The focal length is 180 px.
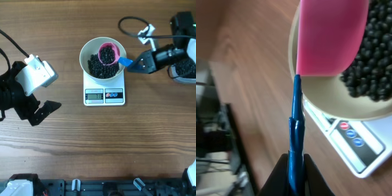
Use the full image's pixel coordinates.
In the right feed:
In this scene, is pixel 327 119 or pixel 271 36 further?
pixel 271 36

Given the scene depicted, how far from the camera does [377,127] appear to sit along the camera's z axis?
0.202m

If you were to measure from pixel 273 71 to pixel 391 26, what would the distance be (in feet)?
0.962

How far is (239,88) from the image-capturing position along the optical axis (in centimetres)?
58.1

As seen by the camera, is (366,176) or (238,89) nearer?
(366,176)

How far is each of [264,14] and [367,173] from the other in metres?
0.464

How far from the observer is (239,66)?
1.948 ft

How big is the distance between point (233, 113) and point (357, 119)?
533 mm

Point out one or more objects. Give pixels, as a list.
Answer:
- handle [296,142]

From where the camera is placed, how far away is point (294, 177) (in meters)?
0.069

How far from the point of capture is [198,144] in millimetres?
454

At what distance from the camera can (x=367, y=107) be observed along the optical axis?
0.175 m

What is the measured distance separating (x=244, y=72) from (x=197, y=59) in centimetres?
194.3

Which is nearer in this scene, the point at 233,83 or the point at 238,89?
the point at 238,89

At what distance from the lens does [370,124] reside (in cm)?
21.0

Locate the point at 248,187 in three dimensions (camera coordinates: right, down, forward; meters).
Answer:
(-0.112, 0.220, 0.436)

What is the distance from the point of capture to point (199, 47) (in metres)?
0.847

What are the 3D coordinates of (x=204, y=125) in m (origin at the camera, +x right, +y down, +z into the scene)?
(-0.255, 0.080, 0.508)
